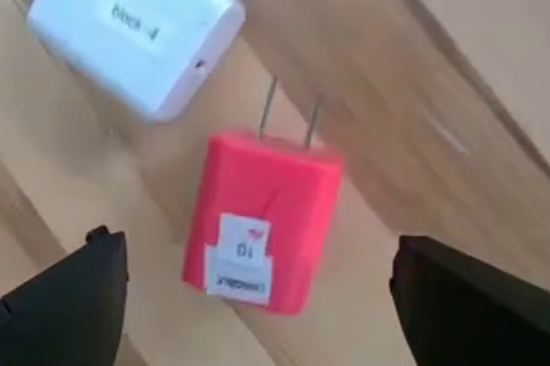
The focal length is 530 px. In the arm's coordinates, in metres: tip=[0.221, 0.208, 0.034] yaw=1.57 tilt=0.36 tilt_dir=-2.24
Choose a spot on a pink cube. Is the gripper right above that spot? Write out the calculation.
Pink cube: at (274, 223)
Where the gripper would land: (278, 231)
Gap right in the image ≈ -0.001 m
Gap up in the image ≈ 0.001 m
Image right, in the arm's axes = (cos(yaw), sin(yaw)) = (cos(1.57), sin(1.57)) = (0.001, 1.000)
Image up, in the arm's axes = (-sin(yaw), cos(yaw)) = (-1.000, 0.001)
Move = gap right × image right + gap up × image up = -0.001 × (0.001, 1.000) + 0.001 × (-1.000, 0.001) = (-0.001, -0.001) m
Target = tip + move = (0.221, 0.208) + (-0.001, -0.001) = (0.220, 0.207) m
Distance to move = √((-0.001)² + (-0.001)²) = 0.001 m
Lined up (within 0.02 m)? 0.001 < 0.02, so yes
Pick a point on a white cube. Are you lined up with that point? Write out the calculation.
White cube: at (134, 12)
Where the gripper would land: (278, 231)
Gap right in the image ≈ -0.036 m
Gap up in the image ≈ 0.051 m
Image right, in the arm's axes = (cos(yaw), sin(yaw)) = (cos(1.57), sin(1.57)) = (0.001, 1.000)
Image up, in the arm's axes = (-sin(yaw), cos(yaw)) = (-1.000, 0.001)
Move = gap right × image right + gap up × image up = -0.036 × (0.001, 1.000) + 0.051 × (-1.000, 0.001) = (-0.051, -0.036) m
Target = tip + move = (0.221, 0.208) + (-0.051, -0.036) = (0.170, 0.172) m
Distance to move = √((-0.051)² + (-0.036)²) = 0.062 m
Lined up (within 0.02 m)? 0.062 ≥ 0.02, so no
